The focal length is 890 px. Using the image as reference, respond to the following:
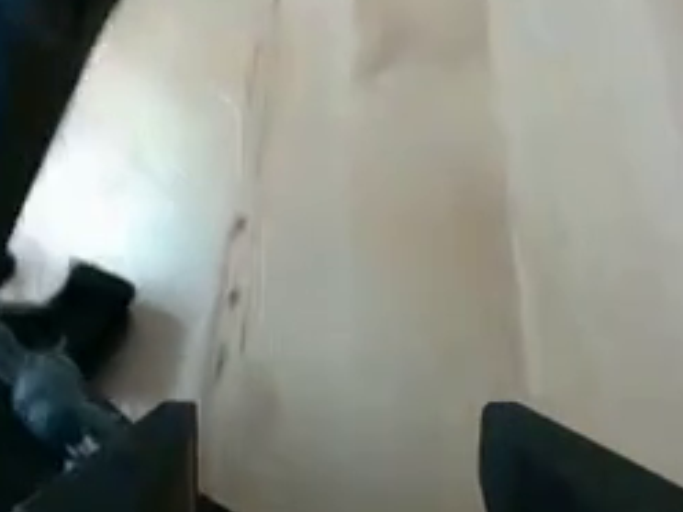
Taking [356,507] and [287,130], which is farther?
[287,130]

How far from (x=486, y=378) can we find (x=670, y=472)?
0.048 m

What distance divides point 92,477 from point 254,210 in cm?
21.5

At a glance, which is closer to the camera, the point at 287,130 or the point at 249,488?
the point at 249,488

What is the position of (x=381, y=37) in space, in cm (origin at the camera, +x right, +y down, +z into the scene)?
(1.3, -7.4, 30.5)

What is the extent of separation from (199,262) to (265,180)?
0.115 ft

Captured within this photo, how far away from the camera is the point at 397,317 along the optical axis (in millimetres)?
241

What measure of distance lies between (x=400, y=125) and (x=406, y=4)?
5.4cm

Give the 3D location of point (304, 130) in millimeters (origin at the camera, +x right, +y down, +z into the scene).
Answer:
(-13, -42, 299)

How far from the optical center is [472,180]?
0.253 m

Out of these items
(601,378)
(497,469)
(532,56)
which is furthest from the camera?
(532,56)

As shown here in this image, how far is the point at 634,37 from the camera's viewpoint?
252mm

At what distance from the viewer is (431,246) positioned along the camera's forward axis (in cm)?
24.8

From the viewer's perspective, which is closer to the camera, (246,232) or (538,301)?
(538,301)

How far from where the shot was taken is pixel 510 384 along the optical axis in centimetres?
21.4

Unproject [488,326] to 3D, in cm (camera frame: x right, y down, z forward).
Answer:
(3.6, 1.8, 22.5)

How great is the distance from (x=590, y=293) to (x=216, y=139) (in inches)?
6.12

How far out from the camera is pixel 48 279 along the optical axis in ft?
1.079

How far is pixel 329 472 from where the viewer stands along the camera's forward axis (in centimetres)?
22.5

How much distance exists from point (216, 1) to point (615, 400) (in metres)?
0.246

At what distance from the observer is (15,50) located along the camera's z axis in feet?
0.366

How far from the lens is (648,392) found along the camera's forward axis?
19.8cm

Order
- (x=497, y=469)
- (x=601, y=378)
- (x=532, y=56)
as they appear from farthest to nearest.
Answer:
(x=532, y=56) > (x=601, y=378) > (x=497, y=469)
